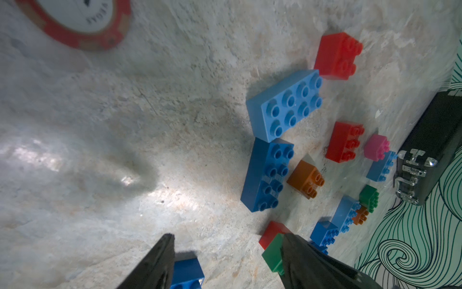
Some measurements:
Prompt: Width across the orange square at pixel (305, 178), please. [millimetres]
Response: 35

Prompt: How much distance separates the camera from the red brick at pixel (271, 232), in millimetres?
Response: 203

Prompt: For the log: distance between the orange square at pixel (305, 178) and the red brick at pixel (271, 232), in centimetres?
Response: 8

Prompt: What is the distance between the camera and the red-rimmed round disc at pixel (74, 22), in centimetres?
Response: 7

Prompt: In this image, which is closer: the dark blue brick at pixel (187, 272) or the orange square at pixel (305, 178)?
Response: dark blue brick

